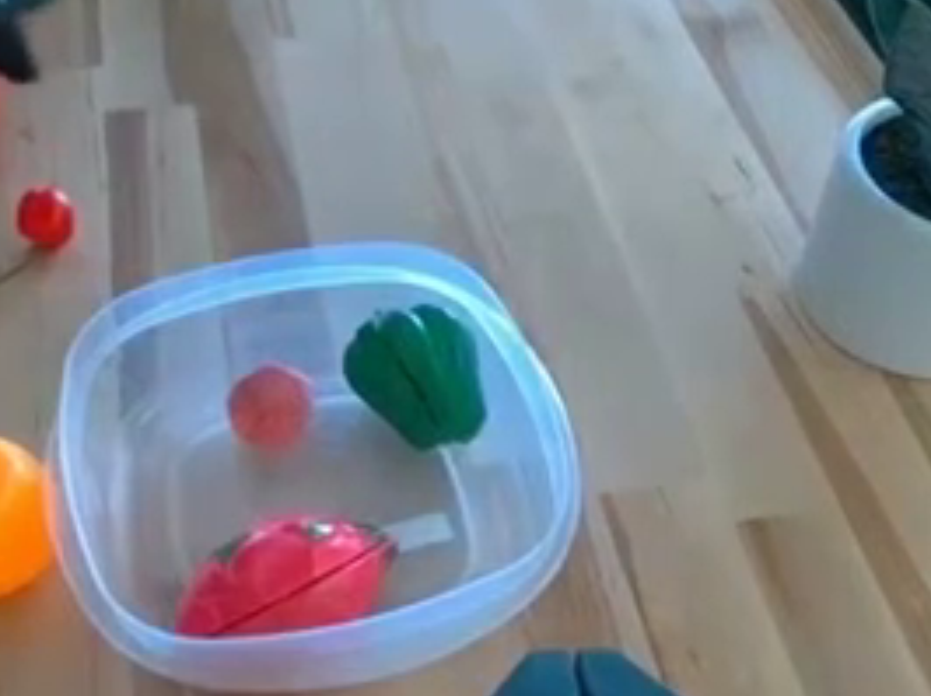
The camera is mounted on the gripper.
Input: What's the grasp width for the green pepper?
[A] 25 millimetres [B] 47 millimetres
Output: B
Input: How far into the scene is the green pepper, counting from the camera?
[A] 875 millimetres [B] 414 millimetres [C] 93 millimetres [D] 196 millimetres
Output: B
